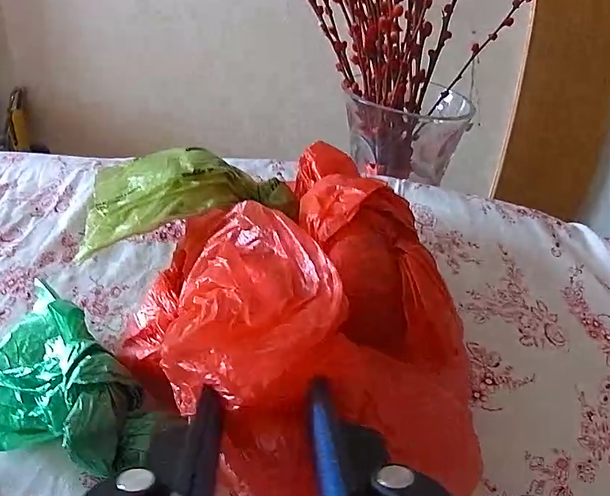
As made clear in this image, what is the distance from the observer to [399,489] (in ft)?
0.235

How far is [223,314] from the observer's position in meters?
0.130

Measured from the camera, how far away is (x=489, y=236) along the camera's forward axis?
10.81 inches

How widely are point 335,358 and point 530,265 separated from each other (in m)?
0.194

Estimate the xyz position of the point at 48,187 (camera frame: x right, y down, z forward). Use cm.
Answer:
(-19.3, -4.9, 30.3)

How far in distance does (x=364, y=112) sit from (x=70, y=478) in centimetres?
36.8

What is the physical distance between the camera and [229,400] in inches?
4.36

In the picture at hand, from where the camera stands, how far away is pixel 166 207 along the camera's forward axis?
190 millimetres

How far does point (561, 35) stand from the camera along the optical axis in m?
0.531

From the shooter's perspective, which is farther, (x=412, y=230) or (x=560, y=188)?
(x=560, y=188)

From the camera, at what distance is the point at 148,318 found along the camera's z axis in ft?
0.553

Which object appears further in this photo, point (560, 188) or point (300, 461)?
point (560, 188)

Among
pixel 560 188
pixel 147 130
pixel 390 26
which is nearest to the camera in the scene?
pixel 390 26

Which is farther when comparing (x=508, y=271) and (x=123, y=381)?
(x=508, y=271)

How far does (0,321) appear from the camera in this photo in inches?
7.92

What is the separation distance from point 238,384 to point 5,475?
11.8cm

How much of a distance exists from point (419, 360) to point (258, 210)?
81mm

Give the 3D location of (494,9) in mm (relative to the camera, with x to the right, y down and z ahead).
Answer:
(284, -351, 558)

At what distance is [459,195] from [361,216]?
5.71 inches

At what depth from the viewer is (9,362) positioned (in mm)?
156

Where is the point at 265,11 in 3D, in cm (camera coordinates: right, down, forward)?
(-5.6, -37.7, 64.9)

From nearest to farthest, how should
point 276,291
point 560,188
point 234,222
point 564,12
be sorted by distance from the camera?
point 276,291 → point 234,222 → point 564,12 → point 560,188

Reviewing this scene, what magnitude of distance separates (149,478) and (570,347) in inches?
9.02
